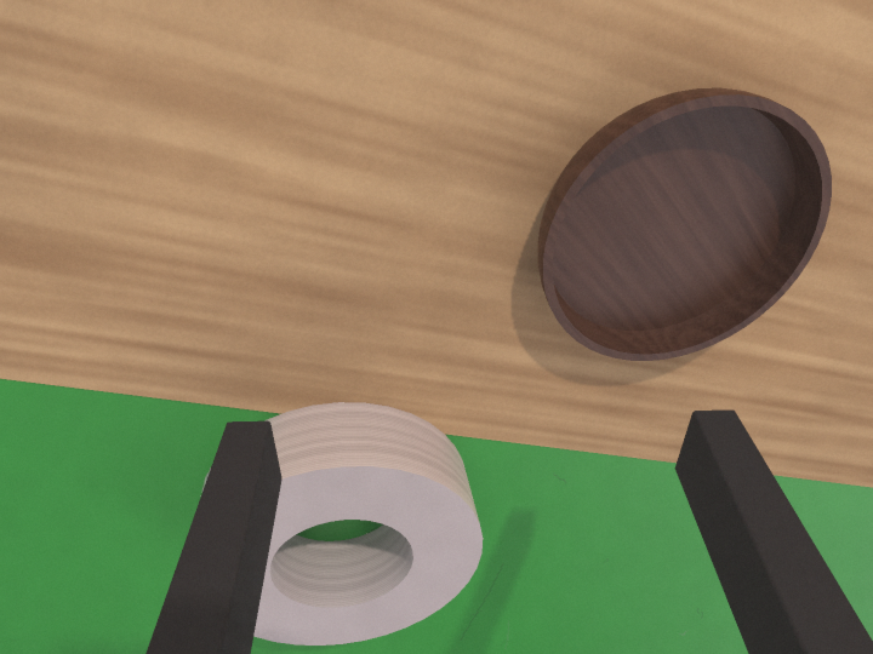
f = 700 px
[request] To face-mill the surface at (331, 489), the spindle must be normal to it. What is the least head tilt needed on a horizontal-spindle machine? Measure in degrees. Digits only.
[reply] 90
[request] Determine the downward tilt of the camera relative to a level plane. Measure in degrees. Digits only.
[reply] 52
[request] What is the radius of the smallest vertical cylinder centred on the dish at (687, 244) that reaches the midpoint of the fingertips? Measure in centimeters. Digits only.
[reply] 4.9
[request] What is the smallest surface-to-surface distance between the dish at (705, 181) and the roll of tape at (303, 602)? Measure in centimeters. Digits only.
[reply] 4.0
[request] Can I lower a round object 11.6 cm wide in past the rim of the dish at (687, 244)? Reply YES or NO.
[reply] NO
